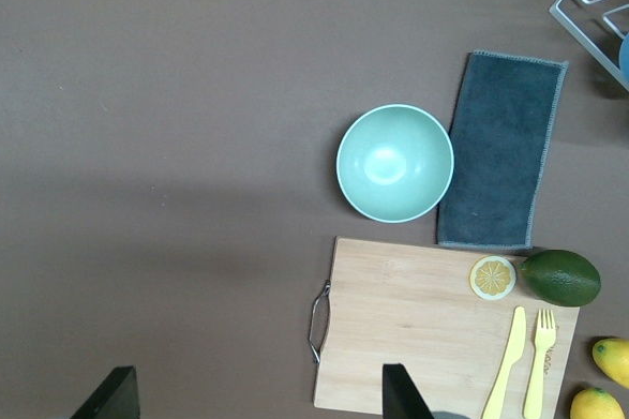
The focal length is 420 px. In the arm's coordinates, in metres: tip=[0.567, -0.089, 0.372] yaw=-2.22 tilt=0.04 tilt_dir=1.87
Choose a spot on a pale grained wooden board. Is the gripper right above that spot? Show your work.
Pale grained wooden board: pixel (404, 304)
Spot straight below the gripper: (283, 224)
Gap right in the image ≈ 0.155 m
Gap up in the image ≈ -0.106 m
Image right, in the arm's axes = (cos(yaw), sin(yaw)) = (cos(-2.22), sin(-2.22)) = (-0.605, -0.797)
Image up, in the arm's axes = (-sin(yaw), cos(yaw)) = (0.797, -0.605)
Move = gap right × image right + gap up × image up = 0.155 × (-0.605, -0.797) + (-0.106) × (0.797, -0.605) = (-0.178, -0.059) m
Target = tip + move = (0.567, -0.089) + (-0.178, -0.059) = (0.389, -0.148) m
Distance to move = √((-0.178)² + (-0.059)²) = 0.188 m
Lined up (within 0.02 m)? 0.188 ≥ 0.02, so no
